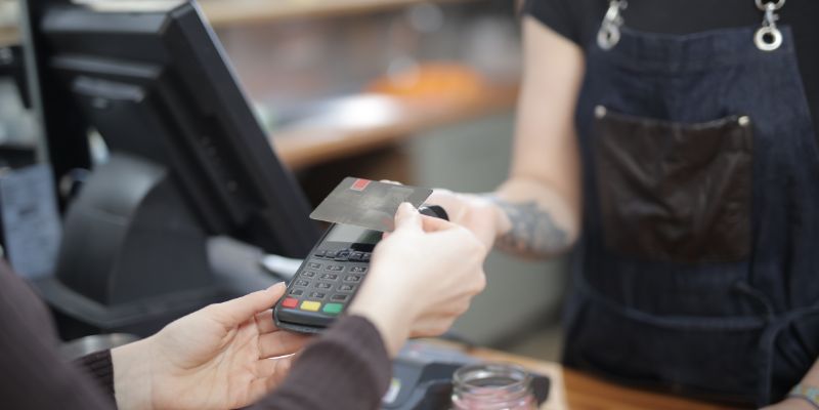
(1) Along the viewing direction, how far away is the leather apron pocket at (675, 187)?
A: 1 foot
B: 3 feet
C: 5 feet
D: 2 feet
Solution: C
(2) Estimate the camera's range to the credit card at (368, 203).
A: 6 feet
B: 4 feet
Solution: B
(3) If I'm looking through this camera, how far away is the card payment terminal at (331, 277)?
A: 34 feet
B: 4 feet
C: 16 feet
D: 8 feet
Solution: B
